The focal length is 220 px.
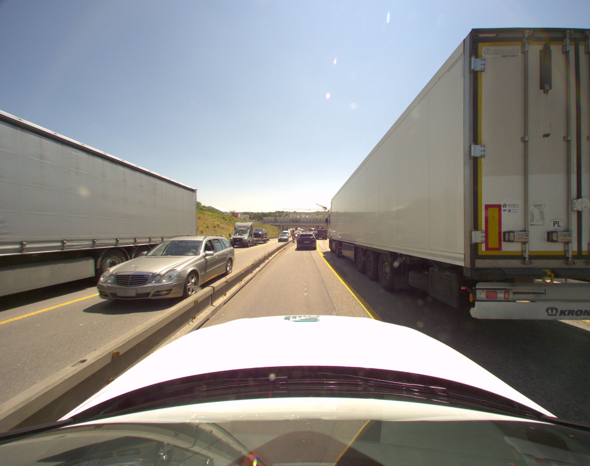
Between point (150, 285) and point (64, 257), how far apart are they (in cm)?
327

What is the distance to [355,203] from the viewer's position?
853 cm

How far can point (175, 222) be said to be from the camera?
10540 mm

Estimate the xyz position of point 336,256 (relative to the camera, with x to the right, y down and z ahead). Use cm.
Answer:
(241, 160, 1427)

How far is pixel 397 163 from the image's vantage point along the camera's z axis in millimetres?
4740

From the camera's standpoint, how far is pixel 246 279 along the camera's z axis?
6834 millimetres

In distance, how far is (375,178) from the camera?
621 centimetres

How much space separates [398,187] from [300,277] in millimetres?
4381

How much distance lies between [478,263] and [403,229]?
197cm

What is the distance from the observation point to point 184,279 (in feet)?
17.3

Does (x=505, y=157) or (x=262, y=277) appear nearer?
(x=505, y=157)

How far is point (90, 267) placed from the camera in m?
6.29

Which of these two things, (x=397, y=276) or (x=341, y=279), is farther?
(x=341, y=279)

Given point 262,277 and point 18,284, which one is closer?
point 18,284

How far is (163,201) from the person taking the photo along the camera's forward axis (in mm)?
9640

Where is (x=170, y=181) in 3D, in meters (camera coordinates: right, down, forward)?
(-5.97, -2.32, 10.27)

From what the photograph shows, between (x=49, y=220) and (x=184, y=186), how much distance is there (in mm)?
6554

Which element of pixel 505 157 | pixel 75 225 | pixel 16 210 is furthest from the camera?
pixel 75 225

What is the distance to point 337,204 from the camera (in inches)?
516

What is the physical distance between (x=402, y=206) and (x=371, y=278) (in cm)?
305

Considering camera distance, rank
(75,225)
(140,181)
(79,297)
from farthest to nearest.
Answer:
(140,181), (75,225), (79,297)

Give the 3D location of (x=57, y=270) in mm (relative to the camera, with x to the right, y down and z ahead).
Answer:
(-5968, 949, 5454)

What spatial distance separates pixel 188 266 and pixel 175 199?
20.8 feet
